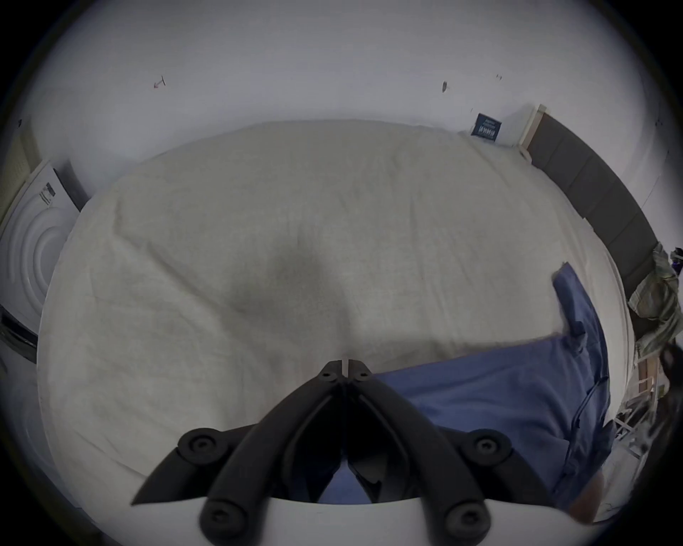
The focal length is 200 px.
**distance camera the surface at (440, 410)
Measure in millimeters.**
151 mm

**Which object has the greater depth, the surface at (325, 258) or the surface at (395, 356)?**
the surface at (325, 258)

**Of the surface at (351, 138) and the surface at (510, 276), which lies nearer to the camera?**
the surface at (510, 276)

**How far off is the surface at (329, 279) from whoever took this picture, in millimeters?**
217 mm

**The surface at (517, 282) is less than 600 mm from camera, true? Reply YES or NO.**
YES

